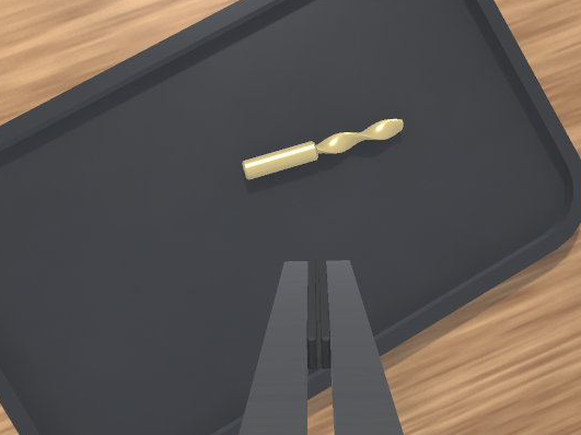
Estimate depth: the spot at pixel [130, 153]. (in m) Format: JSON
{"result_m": 0.273}
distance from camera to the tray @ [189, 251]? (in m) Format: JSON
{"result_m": 0.273}
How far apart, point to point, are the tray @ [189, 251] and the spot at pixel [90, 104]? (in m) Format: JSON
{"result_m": 0.080}
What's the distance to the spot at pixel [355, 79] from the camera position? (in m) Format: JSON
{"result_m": 0.281}
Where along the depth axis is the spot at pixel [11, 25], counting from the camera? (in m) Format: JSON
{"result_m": 0.274}
